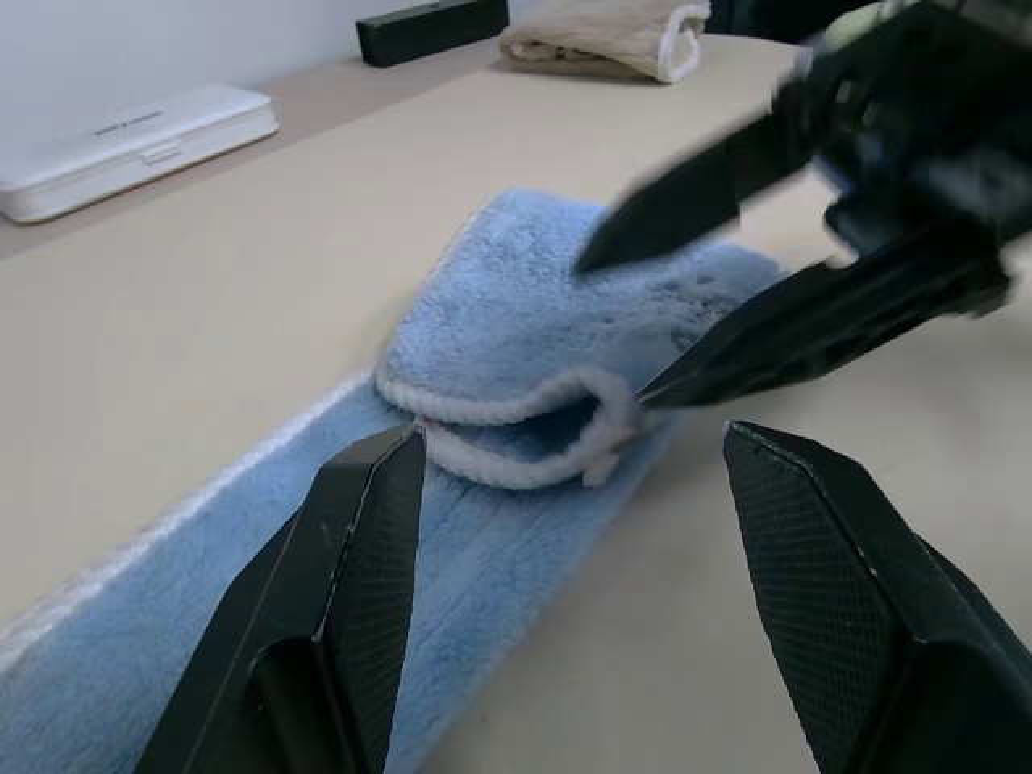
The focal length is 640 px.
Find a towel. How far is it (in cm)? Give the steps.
Position in the image: (610, 39)
Edges: (500, 41), (699, 41)
Size in the image = 699 − 500 = 199 px
True size ≈ 16.7 cm
Depth = focal length × true size ÷ size in the image = 640 × 16.7 ÷ 199 = 53.7 cm
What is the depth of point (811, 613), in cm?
7.4
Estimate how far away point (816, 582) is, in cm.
7.3
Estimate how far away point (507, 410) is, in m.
0.188
